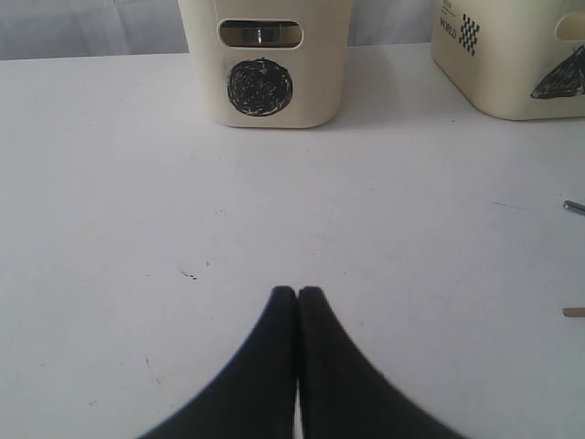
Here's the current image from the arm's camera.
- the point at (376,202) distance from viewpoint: 16 in
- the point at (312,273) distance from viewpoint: 13 in
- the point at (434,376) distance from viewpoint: 10 in
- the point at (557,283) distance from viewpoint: 13 in
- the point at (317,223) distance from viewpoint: 15 in
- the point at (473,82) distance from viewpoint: 21 in
